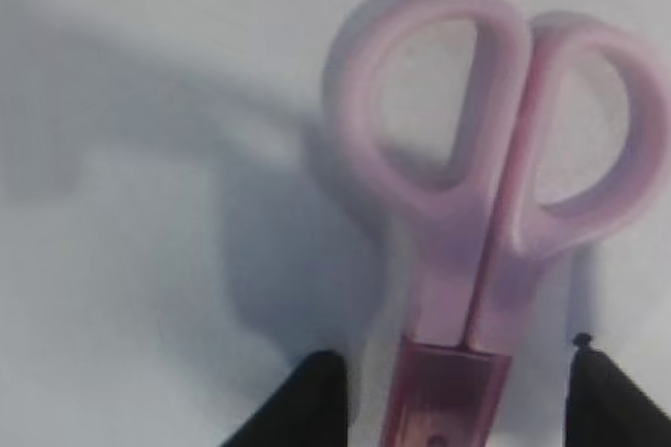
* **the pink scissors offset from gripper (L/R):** 0.5 centimetres to the right
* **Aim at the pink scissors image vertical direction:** Up
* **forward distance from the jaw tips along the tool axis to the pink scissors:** 0.8 centimetres
